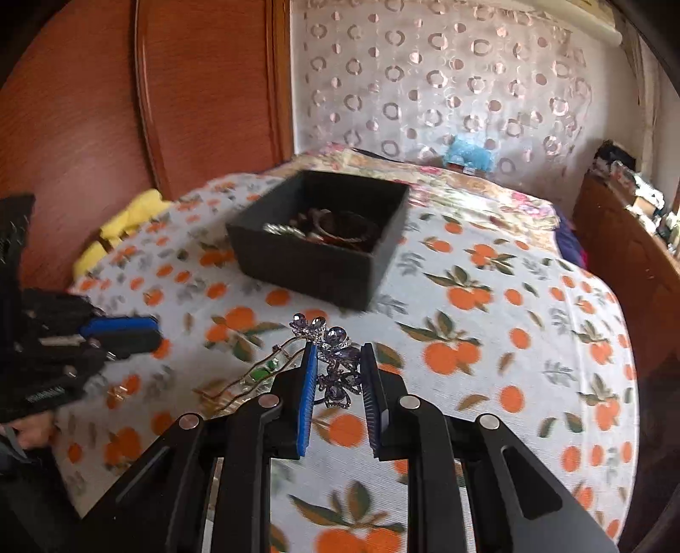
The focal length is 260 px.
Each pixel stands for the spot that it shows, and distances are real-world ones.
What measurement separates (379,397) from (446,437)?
27 mm

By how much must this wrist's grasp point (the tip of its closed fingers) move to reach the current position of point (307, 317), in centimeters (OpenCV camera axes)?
(-2.5, -1.3, 7.0)

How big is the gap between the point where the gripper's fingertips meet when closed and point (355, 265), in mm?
65

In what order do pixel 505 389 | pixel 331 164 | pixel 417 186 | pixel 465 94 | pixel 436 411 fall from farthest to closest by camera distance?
pixel 465 94 > pixel 331 164 > pixel 417 186 > pixel 505 389 > pixel 436 411

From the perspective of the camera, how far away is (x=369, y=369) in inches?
3.91

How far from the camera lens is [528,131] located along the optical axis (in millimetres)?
1252

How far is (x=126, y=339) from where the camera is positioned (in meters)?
0.12

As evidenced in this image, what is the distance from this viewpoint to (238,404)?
0.15 m

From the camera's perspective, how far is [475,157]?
1.56m

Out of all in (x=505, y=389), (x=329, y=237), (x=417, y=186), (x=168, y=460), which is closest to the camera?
(x=168, y=460)

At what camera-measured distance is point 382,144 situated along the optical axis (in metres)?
1.88

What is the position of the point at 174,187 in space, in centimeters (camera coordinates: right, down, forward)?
(-61.7, -37.2, 79.2)

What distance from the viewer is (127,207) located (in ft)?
1.62

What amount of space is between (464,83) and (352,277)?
201.6 centimetres

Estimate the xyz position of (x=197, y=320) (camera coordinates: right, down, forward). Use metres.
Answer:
(-0.119, 0.028, 0.197)

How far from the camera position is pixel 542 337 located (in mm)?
172

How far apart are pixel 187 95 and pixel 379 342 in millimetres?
1061

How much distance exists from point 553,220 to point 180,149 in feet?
5.37

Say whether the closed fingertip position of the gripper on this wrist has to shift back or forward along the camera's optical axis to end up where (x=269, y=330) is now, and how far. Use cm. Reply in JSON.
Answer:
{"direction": "forward", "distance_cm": 6.1}

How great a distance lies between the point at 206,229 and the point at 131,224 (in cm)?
42.2

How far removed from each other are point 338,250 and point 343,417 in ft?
0.34

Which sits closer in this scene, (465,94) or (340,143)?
(465,94)

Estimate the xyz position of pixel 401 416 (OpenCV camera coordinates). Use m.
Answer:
(0.020, 0.041, 0.074)

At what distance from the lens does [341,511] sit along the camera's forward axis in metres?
0.10

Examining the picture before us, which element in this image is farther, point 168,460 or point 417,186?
point 417,186

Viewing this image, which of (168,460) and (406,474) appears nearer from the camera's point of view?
(168,460)

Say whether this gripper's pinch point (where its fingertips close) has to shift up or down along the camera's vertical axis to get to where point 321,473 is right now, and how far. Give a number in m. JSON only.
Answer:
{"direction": "down", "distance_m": 0.067}
